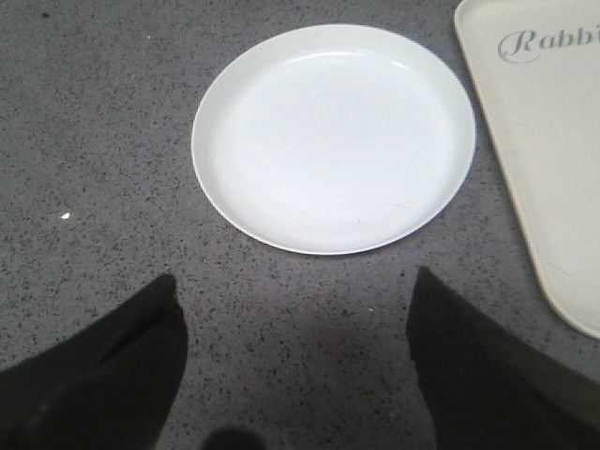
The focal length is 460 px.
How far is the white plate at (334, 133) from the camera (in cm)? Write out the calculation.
Real size ≈ 18.2 cm
Opposite edges: (193, 152), (474, 126)
Size in the image = √((474 − 193)² + (152 − 126)²) = 282 px
Distance from the camera = focal length × real size ÷ size in the image = 460 × 18.2 ÷ 282 = 29.7 cm
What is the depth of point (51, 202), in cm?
32.2
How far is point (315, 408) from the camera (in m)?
0.239
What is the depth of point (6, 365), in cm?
27.0
